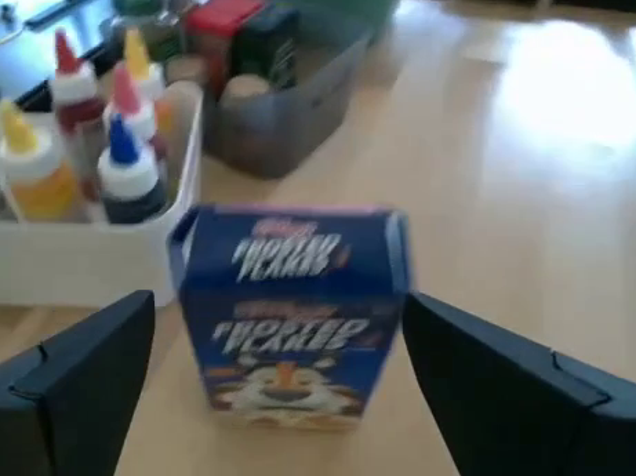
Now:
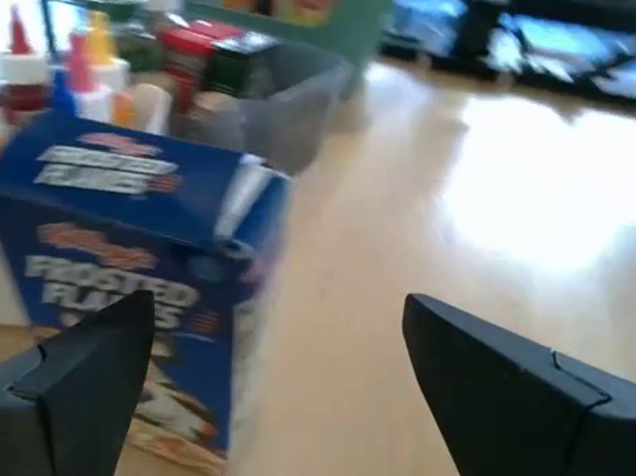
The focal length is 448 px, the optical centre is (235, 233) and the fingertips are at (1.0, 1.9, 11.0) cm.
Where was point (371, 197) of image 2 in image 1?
[402, 155]
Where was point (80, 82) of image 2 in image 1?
[128, 100]
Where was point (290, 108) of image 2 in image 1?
[314, 90]
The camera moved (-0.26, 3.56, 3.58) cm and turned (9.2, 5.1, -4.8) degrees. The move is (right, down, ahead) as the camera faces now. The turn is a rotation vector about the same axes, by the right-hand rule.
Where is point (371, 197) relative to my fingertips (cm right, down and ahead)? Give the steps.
Same point in image 1: (402, 155)
Lens distortion: small
Without the rotation = (402, 155) rotated by (-9.2, -5.1, 4.8) degrees = (359, 241)
Parallax in y = 241 - 197 = 44 px
Pixels from centre = 241 - 233 = 8 px
Depth = (focal length * move down - pixels from centre * move ahead) / parallax = (448 * 3.56 - 8 * 3.58) / 44 = (1594.88 - 28.64) / 44 = 1566.24 / 44 = 35.6 cm
Right of the camera = (x - centre x) * depth / focal length = (371 - 235) * 35.6 / 448 = 10.8 cm
Down from the camera = (y - centre y) * depth / focal length = (197 - 233) * 35.6 / 448 = -2.9 cm
Offset = (right, down, depth) - fingertips = (10.8, -2.9, 35.6) - (1.0, 1.9, 11.0) = (9.8, -4.8, 24.6) cm
Would closing now pinch that exact spot? no
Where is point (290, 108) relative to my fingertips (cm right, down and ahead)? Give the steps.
Same point in image 1: (314, 90)
Lens distortion: small
Without the rotation = (314, 90) rotated by (-9.2, -5.1, 4.8) degrees = (279, 172)
Parallax in y = 172 - 108 = 64 px
Pixels from centre = 172 - 233 = -61 px
Depth = (focal length * move down - pixels from centre * move ahead) / parallax = (448 * 3.56 - (-61) * 3.58) / 64 = (1594.88 - (-218.38)) / 64 = 1813.26 / 64 = 28.3 cm
Right of the camera = (x - centre x) * depth / focal length = (290 - 235) * 28.3 / 448 = 3.5 cm
Down from the camera = (y - centre y) * depth / focal length = (108 - 233) * 28.3 / 448 = -7.9 cm
Offset = (right, down, depth) - fingertips = (3.5, -7.9, 28.3) - (1.0, 1.9, 11.0) = (2.5, -9.8, 17.3) cm
Would closing now pinch that exact spot? no
